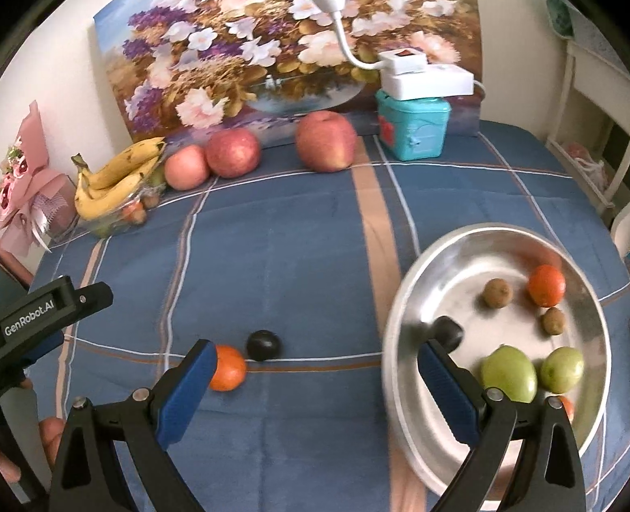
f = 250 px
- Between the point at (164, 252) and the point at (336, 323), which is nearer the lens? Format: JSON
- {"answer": "point at (336, 323)"}
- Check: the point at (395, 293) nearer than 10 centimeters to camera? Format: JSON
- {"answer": false}
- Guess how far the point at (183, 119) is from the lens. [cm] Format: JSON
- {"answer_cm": 30.4}
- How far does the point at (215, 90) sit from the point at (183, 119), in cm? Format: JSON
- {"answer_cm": 7.0}
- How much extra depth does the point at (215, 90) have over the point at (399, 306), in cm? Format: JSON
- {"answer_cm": 12.7}
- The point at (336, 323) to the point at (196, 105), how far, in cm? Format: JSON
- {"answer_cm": 35.5}
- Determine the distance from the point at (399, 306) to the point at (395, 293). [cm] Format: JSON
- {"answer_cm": 3.7}
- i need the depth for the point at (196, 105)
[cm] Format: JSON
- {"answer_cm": 29.1}
